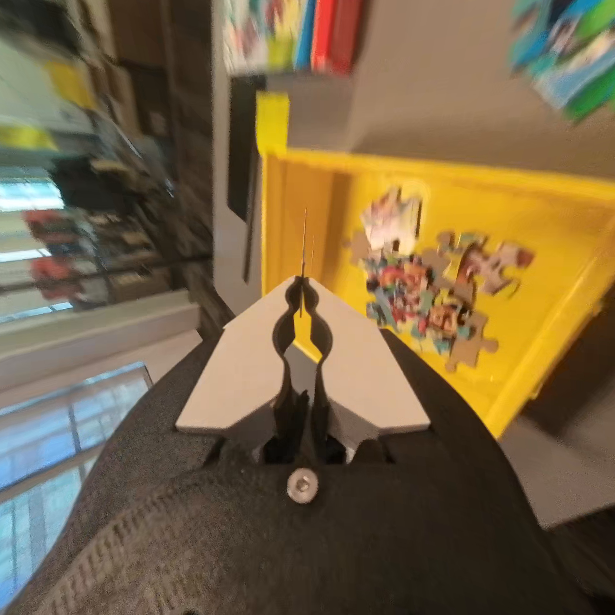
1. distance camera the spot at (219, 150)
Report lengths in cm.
54.6 cm
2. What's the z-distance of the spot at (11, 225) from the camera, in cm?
445.1 cm
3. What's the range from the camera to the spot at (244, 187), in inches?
20.1 in
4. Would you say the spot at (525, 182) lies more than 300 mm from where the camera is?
no
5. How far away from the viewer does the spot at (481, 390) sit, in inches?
10.7 in
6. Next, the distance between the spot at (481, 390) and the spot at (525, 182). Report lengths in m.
0.215 m
